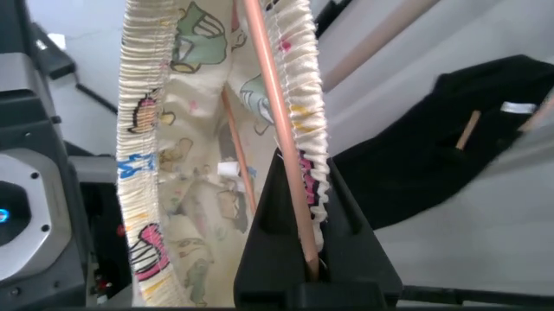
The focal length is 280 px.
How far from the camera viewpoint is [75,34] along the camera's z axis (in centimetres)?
109.2

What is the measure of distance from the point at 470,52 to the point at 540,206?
1.465 feet

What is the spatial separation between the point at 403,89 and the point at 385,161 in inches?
18.29

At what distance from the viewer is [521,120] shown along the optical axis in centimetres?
39.5

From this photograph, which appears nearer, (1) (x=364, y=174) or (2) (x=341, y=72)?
(1) (x=364, y=174)

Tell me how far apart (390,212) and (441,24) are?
0.68 m

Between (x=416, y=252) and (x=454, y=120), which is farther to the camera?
(x=416, y=252)

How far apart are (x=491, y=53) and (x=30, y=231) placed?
99.8cm

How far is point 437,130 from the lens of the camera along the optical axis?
0.52 m

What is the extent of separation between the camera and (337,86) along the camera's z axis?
47.48 inches

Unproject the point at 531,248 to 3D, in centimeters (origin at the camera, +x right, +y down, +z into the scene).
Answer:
(68.2, 25.2, 73.7)

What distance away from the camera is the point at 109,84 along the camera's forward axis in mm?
1091

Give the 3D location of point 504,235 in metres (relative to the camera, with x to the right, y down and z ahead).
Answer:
(0.650, 0.232, 0.785)

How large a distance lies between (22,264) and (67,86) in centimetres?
96.9

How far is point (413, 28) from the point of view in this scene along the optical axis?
0.91 meters

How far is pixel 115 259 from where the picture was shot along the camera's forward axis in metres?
0.71

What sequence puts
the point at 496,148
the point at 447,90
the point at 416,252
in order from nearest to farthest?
the point at 496,148, the point at 447,90, the point at 416,252

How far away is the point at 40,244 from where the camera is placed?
0.29 meters

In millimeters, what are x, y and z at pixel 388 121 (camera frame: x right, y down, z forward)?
(400, -116, 990)

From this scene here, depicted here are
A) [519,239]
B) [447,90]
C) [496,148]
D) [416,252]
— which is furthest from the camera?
[416,252]

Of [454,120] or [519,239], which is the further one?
[519,239]

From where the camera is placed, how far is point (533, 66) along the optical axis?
0.43m

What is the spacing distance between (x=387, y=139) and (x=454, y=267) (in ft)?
1.85
